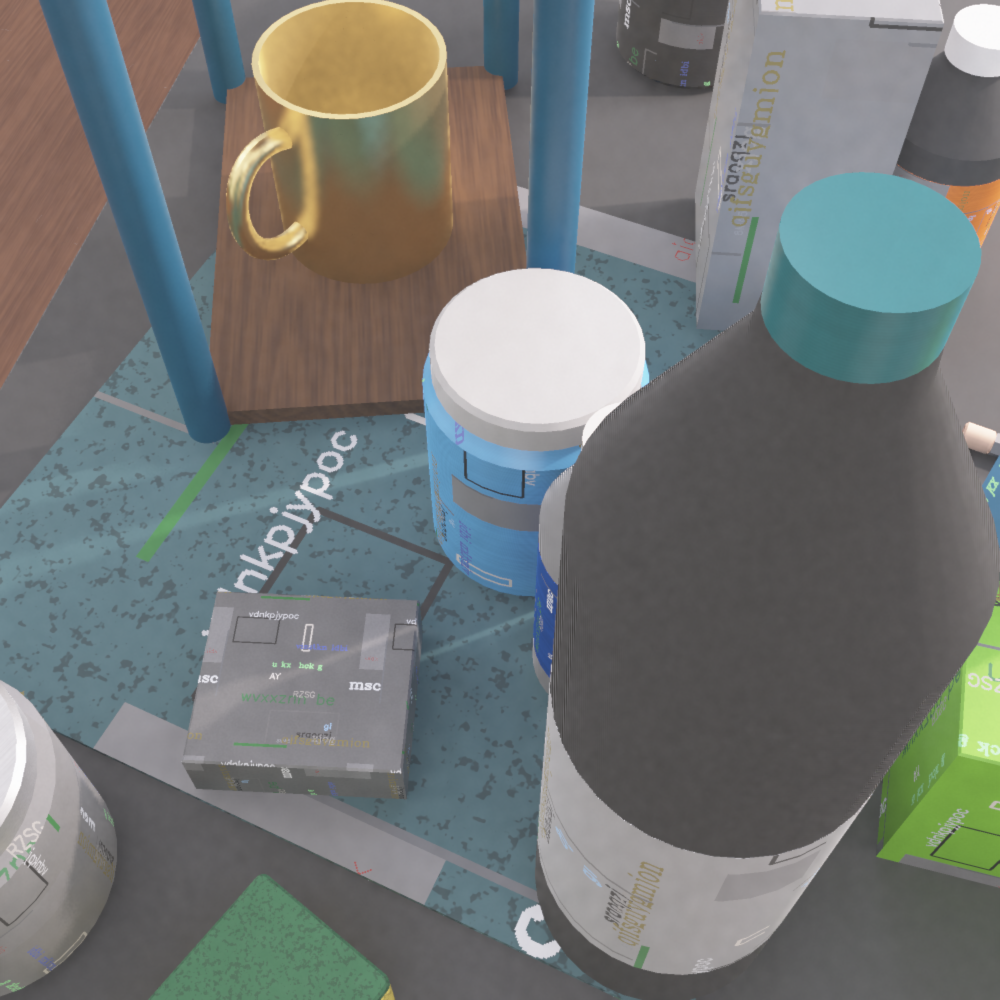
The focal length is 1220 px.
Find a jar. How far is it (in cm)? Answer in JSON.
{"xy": [517, 408], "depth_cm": 41.5}
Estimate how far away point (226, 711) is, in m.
0.446
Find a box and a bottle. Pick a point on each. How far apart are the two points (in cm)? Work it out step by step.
Box: at (306, 696), depth ≈ 45.0 cm
Bottle: at (761, 595), depth ≈ 21.3 cm
Difference in the image plane ≈ 13.0 cm
Depth difference = 45.0 − 21.3 = 23.7 cm
Distance = √(difference in the image plane² + depth difference²) = √(13.0² + 23.7²) = 27.0 cm
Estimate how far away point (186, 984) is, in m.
0.386
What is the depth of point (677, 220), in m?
0.635
